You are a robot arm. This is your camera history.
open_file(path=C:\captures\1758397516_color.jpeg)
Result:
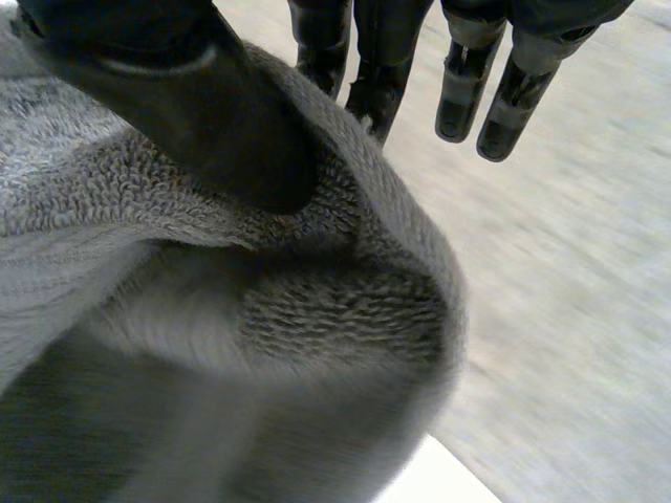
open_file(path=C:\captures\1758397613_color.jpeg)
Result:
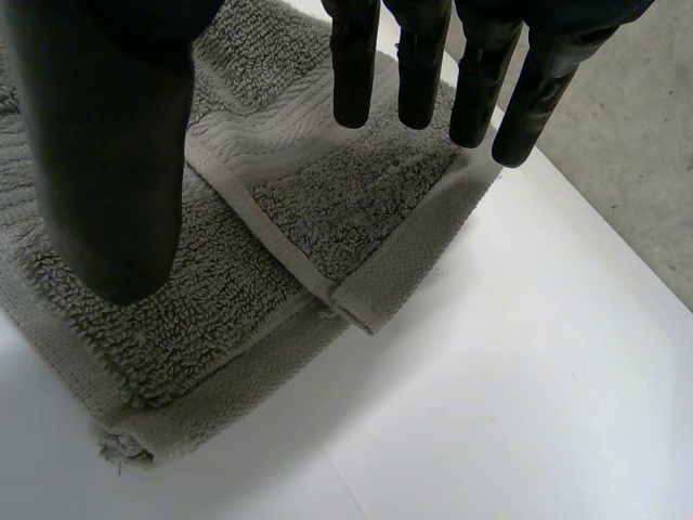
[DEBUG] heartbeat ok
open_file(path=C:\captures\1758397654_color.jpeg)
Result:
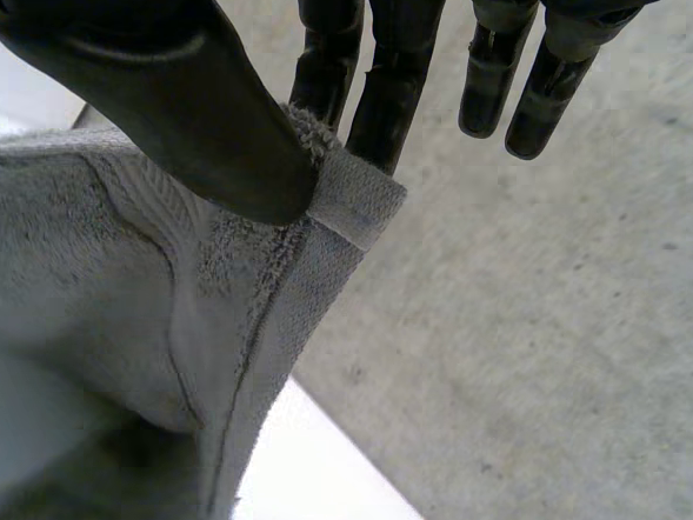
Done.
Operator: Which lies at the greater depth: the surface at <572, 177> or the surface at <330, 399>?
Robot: the surface at <330, 399>
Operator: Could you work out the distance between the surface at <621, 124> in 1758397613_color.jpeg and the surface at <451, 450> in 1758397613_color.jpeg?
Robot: 454 mm
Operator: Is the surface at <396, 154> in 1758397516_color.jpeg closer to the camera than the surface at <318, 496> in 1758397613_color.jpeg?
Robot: no
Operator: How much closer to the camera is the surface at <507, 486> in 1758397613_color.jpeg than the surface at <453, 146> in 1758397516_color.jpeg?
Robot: 280 mm
